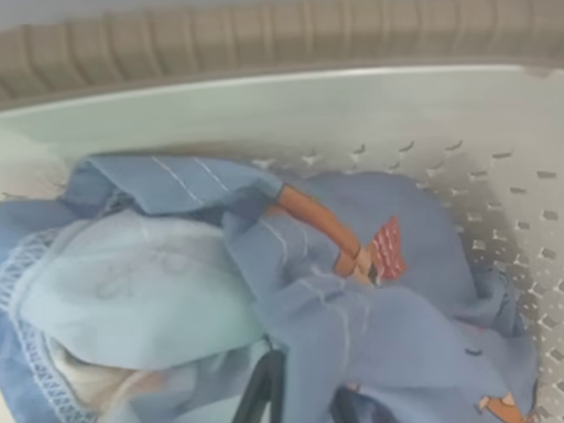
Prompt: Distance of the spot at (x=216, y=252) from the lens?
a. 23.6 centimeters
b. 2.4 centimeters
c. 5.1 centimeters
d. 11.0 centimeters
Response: d

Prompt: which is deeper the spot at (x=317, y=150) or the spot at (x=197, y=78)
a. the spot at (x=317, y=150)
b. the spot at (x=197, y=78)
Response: a

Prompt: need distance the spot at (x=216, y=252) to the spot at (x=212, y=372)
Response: 2.4 centimeters

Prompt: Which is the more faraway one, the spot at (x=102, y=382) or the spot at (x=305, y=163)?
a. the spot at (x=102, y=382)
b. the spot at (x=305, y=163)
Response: b

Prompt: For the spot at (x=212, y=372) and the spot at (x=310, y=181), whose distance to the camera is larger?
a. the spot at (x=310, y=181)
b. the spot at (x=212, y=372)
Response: a

